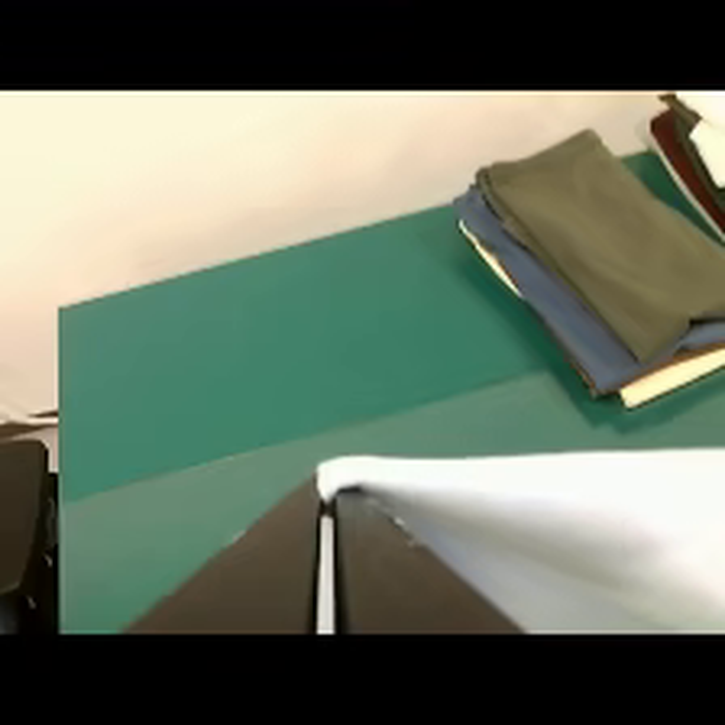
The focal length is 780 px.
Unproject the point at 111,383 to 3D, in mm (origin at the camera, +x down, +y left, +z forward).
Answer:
(10, 267, 919)

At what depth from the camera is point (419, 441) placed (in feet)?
2.640

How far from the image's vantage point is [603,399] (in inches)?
31.64

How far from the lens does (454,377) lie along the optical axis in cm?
85.5

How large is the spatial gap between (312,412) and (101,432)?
0.785 ft

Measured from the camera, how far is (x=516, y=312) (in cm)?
90.1

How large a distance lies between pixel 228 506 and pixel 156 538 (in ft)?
0.252

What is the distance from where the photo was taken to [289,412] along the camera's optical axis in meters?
0.853

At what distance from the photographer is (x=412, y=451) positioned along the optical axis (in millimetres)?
798

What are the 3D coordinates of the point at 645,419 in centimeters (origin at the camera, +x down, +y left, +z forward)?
(4.4, -30.9, 78.0)

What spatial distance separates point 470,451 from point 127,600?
0.363 m

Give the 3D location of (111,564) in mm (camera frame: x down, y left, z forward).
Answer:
(185, 221, 758)

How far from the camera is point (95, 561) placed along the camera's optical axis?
763 mm

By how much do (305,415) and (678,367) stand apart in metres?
0.391

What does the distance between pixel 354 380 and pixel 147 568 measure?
29.7cm

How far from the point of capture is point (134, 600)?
0.730 m

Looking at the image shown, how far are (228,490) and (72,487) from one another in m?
0.173

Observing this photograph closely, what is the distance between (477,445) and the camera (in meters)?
0.792
